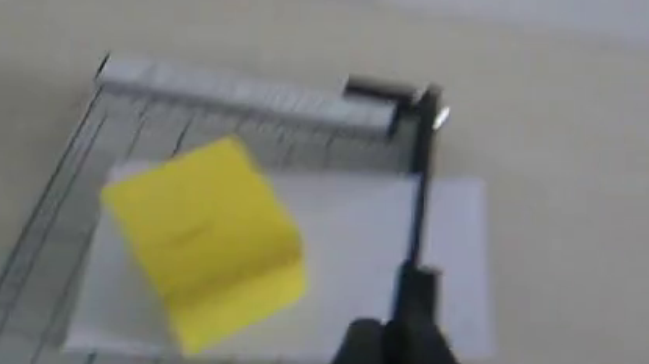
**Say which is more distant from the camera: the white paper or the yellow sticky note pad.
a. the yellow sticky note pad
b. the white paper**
b

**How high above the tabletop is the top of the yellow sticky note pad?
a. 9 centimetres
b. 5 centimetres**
a

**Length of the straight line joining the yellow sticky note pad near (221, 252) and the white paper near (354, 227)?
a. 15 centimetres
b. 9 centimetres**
b

